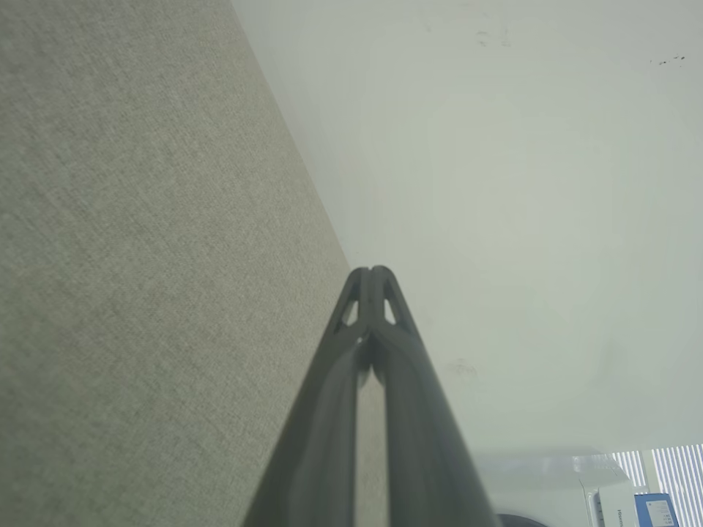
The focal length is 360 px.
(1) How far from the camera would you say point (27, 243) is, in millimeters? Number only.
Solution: 139
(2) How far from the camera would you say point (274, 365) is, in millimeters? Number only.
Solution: 270
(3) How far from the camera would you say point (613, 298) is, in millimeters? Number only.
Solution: 709
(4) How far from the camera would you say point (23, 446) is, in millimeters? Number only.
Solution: 129
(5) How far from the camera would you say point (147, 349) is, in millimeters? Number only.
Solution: 179
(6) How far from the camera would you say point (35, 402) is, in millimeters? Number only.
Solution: 134
